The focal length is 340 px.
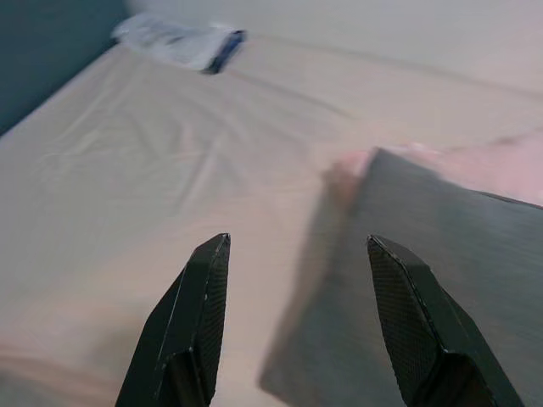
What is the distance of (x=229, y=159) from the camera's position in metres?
0.61

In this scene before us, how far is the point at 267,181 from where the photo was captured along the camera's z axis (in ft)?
1.84

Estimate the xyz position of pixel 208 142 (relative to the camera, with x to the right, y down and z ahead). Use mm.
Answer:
(-119, -108, 652)

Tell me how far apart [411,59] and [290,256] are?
2.192ft

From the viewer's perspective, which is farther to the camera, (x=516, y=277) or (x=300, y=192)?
(x=300, y=192)

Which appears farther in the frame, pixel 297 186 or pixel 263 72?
pixel 263 72

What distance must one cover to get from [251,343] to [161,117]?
1.700ft

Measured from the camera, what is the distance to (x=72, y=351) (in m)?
0.40

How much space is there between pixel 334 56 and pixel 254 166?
17.58 inches

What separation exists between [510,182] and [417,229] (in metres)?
0.18

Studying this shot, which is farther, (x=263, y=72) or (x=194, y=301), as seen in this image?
(x=263, y=72)

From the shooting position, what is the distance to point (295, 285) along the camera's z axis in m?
0.43

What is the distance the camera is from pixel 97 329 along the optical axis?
41.4cm

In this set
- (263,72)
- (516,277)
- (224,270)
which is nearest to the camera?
(224,270)

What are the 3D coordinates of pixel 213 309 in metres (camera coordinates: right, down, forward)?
(-0.014, 0.027, 0.085)

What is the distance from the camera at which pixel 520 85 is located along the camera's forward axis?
84.2 centimetres

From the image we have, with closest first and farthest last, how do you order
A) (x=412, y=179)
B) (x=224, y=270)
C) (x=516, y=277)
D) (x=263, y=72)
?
(x=224, y=270) < (x=516, y=277) < (x=412, y=179) < (x=263, y=72)

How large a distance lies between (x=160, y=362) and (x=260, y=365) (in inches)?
13.56

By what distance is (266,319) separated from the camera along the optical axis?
40.9 cm

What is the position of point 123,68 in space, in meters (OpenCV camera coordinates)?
(-0.354, -0.316, 0.825)

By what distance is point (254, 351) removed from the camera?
386 millimetres

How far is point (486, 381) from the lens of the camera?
0.06 metres

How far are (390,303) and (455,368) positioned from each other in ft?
0.08
